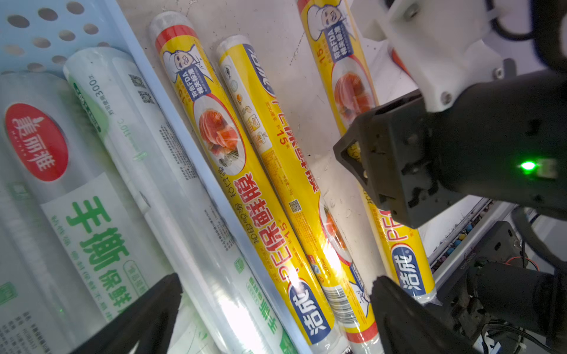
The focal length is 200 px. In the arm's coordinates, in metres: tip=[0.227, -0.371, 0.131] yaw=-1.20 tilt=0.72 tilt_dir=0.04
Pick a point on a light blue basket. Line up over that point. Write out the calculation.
Light blue basket: pixel (46, 30)
Spot straight below the gripper: (266, 270)
Offset right in the image ≈ -0.142 m
Offset up in the image ≈ 0.140 m
Image right, in the arm's axes = (cos(yaw), sin(yaw)) = (cos(-1.20), sin(-1.20)) = (0.362, -0.932)
Image up, in the arm's axes = (-sin(yaw), cos(yaw)) = (0.932, 0.362)
Move = offset right × image right + offset up × image up = -0.142 × (0.362, -0.932) + 0.140 × (0.932, 0.362) = (0.079, 0.183) m
Goal = tip + move = (0.227, -0.371) + (0.079, 0.183) = (0.306, -0.188) m
Distance to move = √(0.079² + 0.183²) = 0.199 m
Lined up already (within 0.02 m)? 0.199 ≥ 0.02, so no
